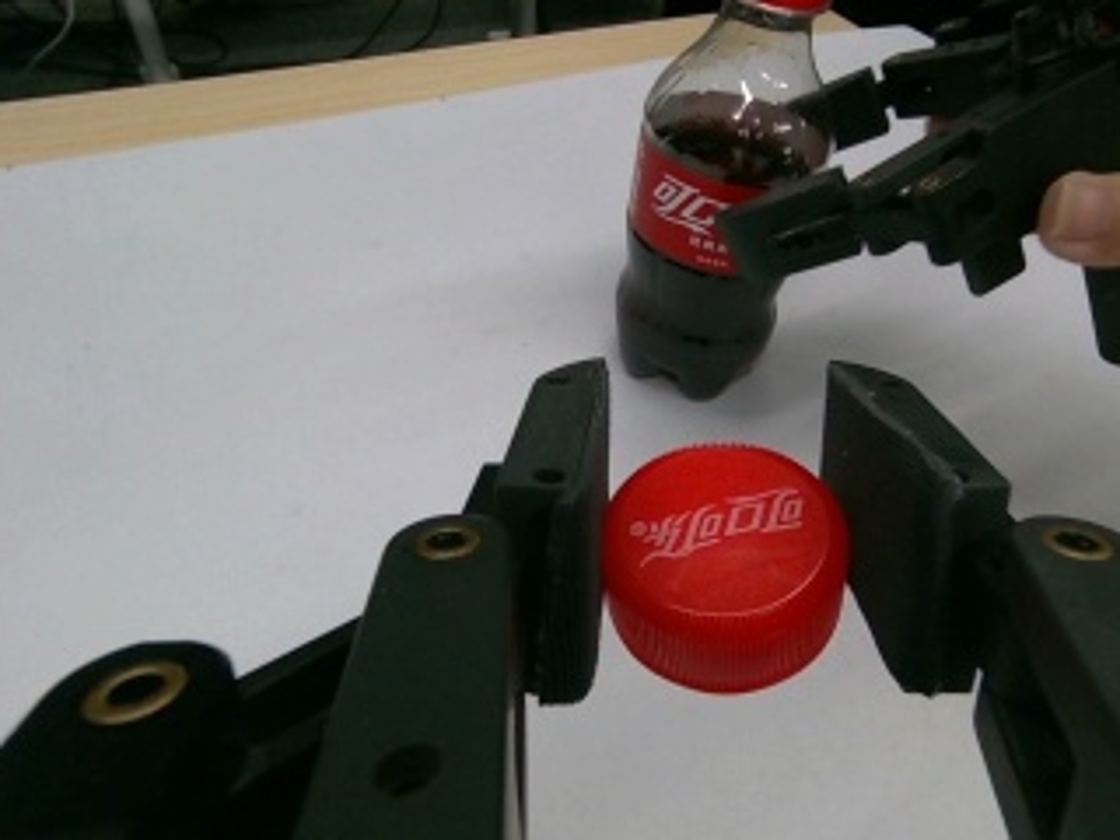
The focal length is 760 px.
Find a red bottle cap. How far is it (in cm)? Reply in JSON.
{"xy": [726, 565], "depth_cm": 8.4}
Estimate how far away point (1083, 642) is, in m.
0.058
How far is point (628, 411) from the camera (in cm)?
28.7
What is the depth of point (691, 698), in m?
0.221
